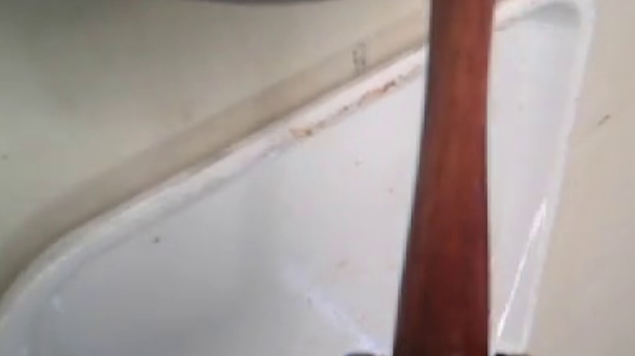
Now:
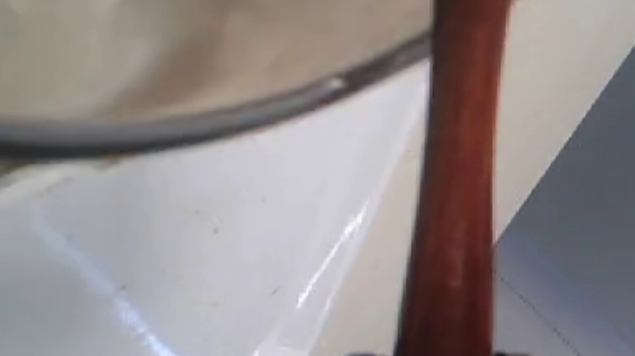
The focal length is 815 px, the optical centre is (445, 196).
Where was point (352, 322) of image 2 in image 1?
[563, 322]
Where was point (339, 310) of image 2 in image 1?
[547, 308]
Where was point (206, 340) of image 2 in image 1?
hidden
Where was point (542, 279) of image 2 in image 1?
out of view
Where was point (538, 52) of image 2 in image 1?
out of view
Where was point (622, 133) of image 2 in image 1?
out of view
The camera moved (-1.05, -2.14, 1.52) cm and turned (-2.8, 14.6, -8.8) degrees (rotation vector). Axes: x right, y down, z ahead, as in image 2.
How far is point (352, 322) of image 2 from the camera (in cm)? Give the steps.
In image 1: (563, 322)
Lens distortion: small
Corrected for the turn = (563, 322) rotated by (2.8, -14.6, 8.8) degrees = (337, 282)
Parallax in y = 282 − 322 = -40 px
Pixels from centre = 282 − 196 = 86 px
Depth = (focal length × move down − pixels from centre × move ahead) ÷ parallax = (815 × (-2.14) − 86 × 1.52) ÷ (-40) = (-1744.1 − 130.72) ÷ (-40) = -1874.82 ÷ (-40) = 46.9 cm
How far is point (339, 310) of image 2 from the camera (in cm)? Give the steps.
In image 1: (547, 308)
Lens distortion: small
Corrected for the turn = (547, 308) rotated by (2.8, -14.6, 8.8) degrees = (324, 266)
Parallax in y = 266 − 310 = -44 px
Pixels from centre = 266 − 196 = 70 px
Depth = (focal length × move down − pixels from centre × move ahead) ÷ parallax = (815 × (-2.14) − 70 × 1.52) ÷ (-44) = (-1744.1 − 106.4) ÷ (-44) = -1850.5 ÷ (-44) = 42.1 cm
